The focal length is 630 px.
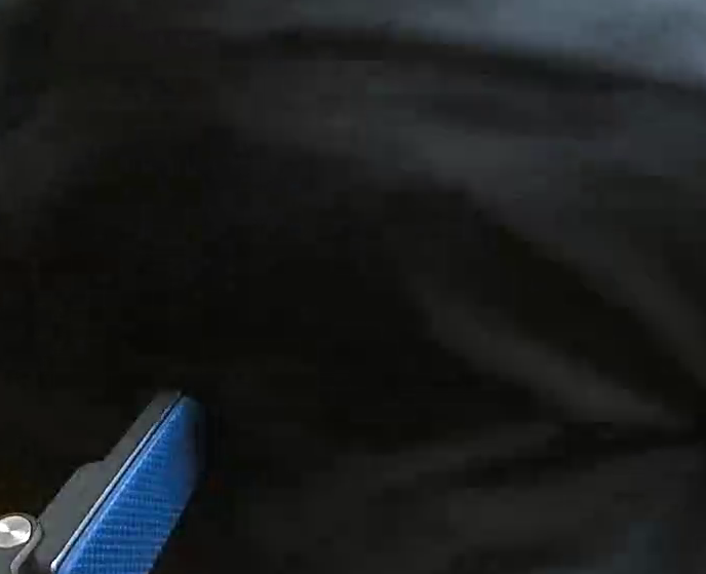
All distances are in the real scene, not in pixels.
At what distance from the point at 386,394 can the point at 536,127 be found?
54 millimetres

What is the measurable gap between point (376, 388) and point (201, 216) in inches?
1.78

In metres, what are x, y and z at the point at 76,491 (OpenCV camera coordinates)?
(-0.043, 0.031, 0.086)

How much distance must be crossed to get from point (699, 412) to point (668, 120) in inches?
2.11

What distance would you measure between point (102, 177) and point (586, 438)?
0.345 ft

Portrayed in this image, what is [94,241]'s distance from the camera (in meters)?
0.123

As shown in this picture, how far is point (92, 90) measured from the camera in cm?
12.1

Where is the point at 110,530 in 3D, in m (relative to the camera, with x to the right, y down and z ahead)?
(-0.037, 0.036, 0.084)

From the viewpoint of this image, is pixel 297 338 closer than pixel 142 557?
No

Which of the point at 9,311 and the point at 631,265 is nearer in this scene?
the point at 631,265

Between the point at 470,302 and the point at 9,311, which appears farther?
the point at 9,311

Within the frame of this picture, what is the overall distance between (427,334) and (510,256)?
0.78 inches

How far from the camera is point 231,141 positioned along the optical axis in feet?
0.369

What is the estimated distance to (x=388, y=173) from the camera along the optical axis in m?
0.104

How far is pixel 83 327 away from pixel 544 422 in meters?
0.094

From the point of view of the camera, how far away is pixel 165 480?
105mm

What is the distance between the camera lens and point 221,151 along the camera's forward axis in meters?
0.113

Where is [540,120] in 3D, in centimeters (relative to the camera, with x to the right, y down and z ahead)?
(3.2, -2.8, 10.2)

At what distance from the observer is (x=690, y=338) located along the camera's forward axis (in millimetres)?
101

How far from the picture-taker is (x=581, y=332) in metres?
0.104

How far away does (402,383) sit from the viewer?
4.46 inches
